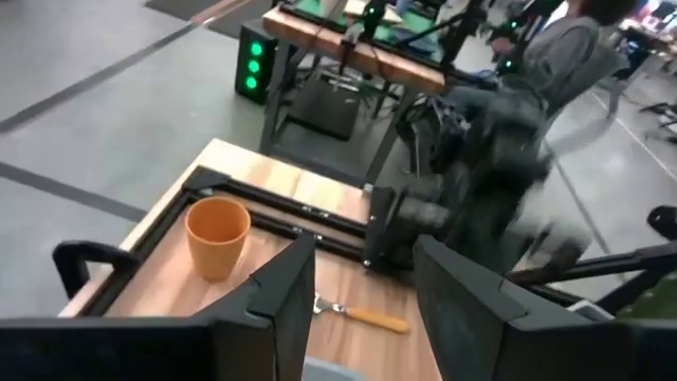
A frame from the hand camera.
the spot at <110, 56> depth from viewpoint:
2.4 meters
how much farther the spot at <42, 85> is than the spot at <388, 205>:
1.4 meters
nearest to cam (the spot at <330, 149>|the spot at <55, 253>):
the spot at <55, 253>
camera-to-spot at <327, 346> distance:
0.5 meters
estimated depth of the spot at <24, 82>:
2.0 meters
